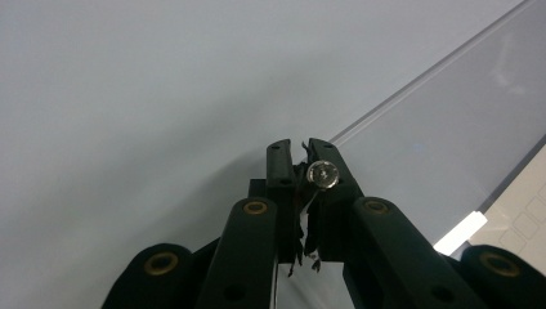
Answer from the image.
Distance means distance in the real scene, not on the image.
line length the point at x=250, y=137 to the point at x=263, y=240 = 7.5 centimeters
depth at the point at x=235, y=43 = 15.1 centimeters
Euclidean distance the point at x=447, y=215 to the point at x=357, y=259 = 7.3 centimeters
